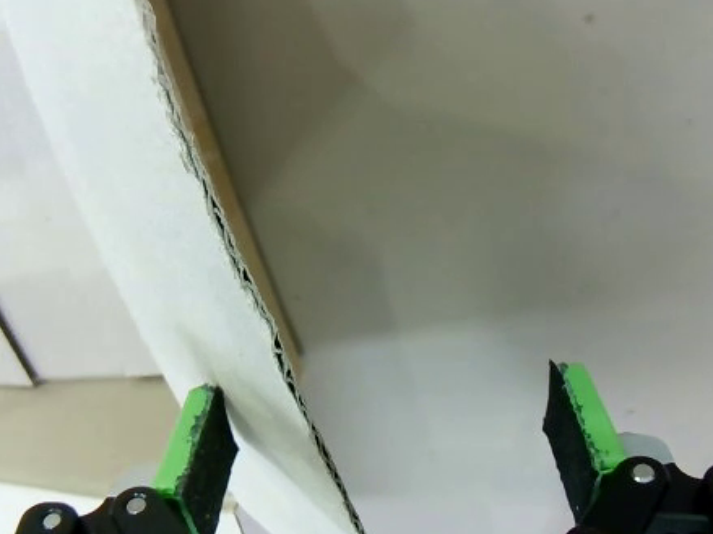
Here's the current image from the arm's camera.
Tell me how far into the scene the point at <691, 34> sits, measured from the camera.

20.6 cm

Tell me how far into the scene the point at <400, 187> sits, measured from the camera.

27.2 cm

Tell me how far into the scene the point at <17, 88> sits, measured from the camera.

28.7 cm

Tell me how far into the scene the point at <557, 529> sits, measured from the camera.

36.7 cm

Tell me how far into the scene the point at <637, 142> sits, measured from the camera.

23.5 cm

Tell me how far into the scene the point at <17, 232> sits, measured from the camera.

33.8 cm

